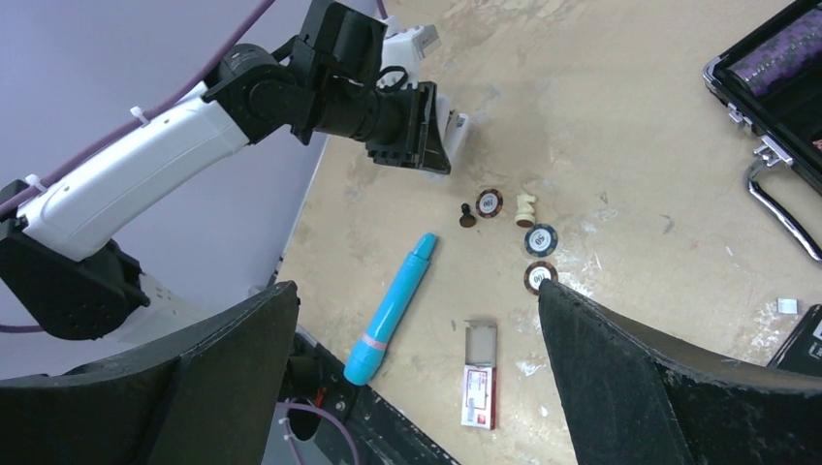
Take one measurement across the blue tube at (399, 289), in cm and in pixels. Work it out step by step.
Real span ≈ 23.3 cm
Edge pixels: (353, 384), (427, 233)
Span in pixels = √((427 − 353)² + (384 − 233)²) = 168 px
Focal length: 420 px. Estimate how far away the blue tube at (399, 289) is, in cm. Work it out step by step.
Depth = focal length × real span / span in pixels = 420 × 23.3 / 168 = 58.2 cm
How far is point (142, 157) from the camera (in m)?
0.343
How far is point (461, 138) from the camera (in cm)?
55.4
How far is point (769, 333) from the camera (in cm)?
34.3
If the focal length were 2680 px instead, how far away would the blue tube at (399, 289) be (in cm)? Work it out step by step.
Depth = focal length × real span / span in pixels = 2680 × 23.3 / 168 = 371.7 cm
